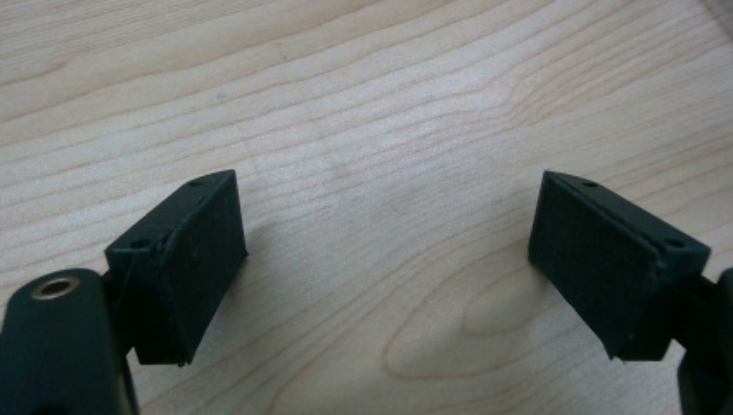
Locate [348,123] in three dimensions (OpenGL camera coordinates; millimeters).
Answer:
(-6, 26, -118)

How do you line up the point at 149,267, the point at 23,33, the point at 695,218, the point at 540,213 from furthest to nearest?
the point at 23,33
the point at 695,218
the point at 540,213
the point at 149,267

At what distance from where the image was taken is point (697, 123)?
0.121 m

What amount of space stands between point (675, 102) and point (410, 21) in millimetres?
94

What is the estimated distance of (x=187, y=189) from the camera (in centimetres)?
7.5

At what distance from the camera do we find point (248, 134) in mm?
115

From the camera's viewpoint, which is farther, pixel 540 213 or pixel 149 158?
pixel 149 158

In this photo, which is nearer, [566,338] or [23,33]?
[566,338]

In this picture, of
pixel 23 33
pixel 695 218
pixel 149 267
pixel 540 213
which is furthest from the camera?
pixel 23 33

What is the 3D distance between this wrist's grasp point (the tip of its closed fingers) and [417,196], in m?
0.010

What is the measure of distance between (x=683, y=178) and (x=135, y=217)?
16.1cm

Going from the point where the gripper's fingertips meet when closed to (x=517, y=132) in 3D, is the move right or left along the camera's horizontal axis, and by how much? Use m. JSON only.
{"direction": "right", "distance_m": 0.043}

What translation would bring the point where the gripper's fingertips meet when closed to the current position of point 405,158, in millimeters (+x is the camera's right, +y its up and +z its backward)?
(7, 10, -6)

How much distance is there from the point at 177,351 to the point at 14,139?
0.336 feet

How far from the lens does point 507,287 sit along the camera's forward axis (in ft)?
0.323

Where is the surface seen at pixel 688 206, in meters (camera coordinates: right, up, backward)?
(0.095, 0.000, -0.109)

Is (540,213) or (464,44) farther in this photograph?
(464,44)

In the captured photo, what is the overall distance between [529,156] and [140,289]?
10.6 centimetres

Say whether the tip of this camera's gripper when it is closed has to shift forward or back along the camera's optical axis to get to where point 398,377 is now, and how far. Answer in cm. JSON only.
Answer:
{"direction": "back", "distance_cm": 1.8}

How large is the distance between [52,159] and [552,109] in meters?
0.155

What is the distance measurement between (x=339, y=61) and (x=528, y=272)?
8.9 cm

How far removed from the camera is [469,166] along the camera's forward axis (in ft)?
0.370

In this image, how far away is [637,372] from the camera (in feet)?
0.296

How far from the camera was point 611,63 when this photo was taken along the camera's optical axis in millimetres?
131

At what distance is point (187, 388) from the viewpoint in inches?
3.43

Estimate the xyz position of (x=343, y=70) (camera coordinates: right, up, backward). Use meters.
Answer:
(-0.008, 0.046, -0.126)

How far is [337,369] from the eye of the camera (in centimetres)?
9.0
